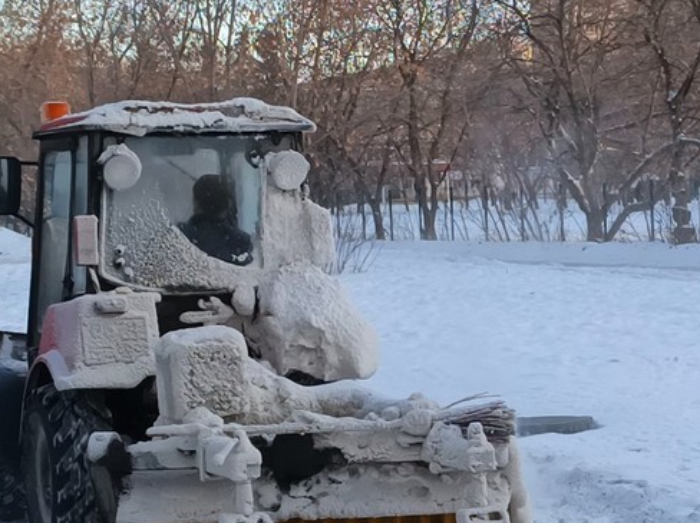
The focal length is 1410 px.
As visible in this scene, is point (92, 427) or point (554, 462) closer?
point (92, 427)

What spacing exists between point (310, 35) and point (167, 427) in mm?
25922

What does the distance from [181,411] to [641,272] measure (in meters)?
19.1

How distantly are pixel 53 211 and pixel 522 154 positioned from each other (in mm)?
32782

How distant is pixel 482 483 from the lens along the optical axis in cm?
565

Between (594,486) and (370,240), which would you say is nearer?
(594,486)

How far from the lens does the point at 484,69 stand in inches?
1403

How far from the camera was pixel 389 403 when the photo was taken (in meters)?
6.06

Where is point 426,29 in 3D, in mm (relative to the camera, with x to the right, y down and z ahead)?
(1962, -5946, 36284)

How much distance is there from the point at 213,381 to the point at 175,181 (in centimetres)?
141

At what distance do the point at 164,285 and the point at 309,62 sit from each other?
81.9 ft

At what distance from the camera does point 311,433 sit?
18.6 feet

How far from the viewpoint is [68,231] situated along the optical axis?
714 centimetres

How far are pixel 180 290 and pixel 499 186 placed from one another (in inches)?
1374

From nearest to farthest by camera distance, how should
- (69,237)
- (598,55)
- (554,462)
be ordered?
(69,237) → (554,462) → (598,55)

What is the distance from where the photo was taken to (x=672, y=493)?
7416mm

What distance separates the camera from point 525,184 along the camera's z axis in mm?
38428

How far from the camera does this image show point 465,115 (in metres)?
37.6

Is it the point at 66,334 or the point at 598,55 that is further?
the point at 598,55

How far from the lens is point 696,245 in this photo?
86.4 feet

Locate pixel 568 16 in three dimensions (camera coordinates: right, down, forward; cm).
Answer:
(499, -559, 3238)

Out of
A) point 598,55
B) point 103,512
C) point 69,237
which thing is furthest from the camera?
point 598,55

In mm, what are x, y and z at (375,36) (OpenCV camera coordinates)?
(613, -5518, 34715)
